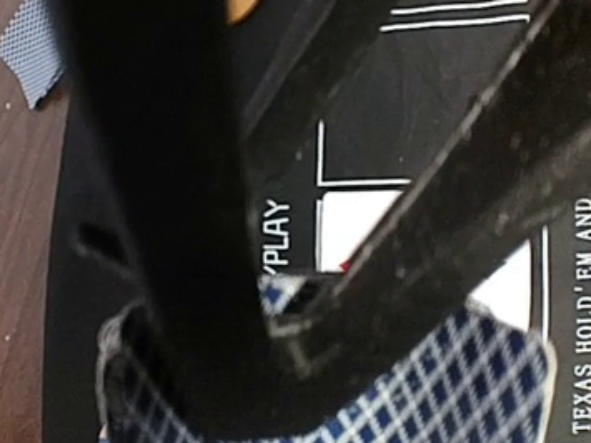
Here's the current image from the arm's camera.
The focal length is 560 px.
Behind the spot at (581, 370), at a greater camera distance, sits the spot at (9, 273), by 105 mm.
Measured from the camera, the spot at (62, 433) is 269 mm away.
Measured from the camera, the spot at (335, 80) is 93 mm away.
